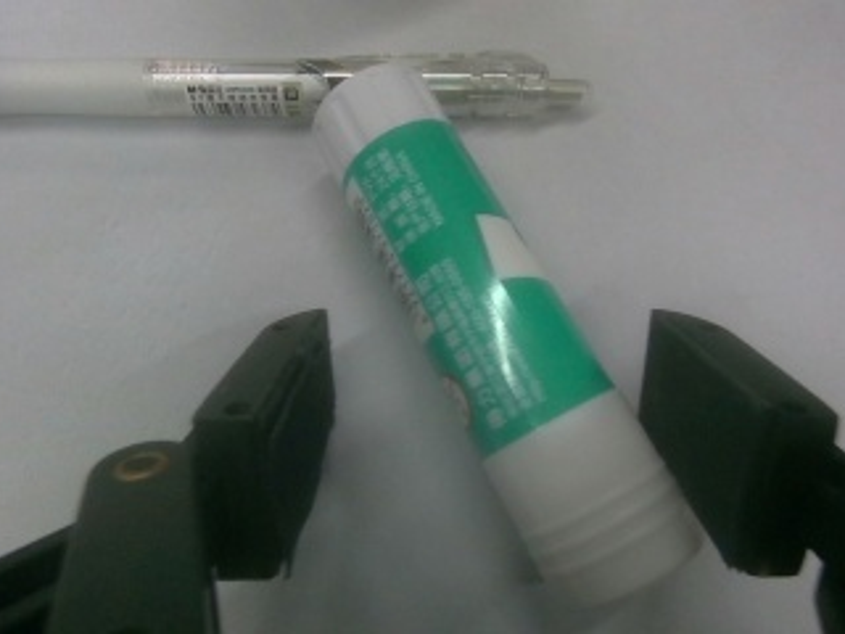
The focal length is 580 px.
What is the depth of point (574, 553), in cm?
8.5
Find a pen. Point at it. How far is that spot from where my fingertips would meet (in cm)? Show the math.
Where the fingertips would meet: pixel (482, 355), depth: about 11.4 cm
Pen: pixel (484, 85), depth: about 12.9 cm
Ahead = object depth - fingertip depth = 12.9 - 11.4 = 1.5 cm
Right of the fingertips: about 0.2 cm
Down from the fingertips: about -6.0 cm
Distance = sqrt(ahead^2 + right^2 + down^2) = sqrt(1.5^2 + 0.2^2 + (-6.0)^2) = 6.2 cm
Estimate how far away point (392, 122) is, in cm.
10.3
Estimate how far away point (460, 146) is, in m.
0.106
